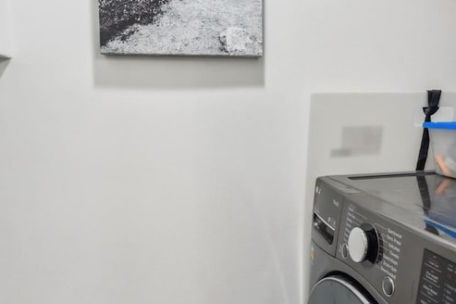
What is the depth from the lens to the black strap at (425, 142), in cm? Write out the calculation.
Edges: (435, 89), (416, 171)
Real size parallel to the image plane ≈ 24.9 cm
Size in pixels = √((435 − 416)² + (171 − 89)²) = 84 px
Focal length ≈ 410 px
Distance = focal length × real size ÷ size in pixels = 410 × 24.9 ÷ 84 = 121.5 cm
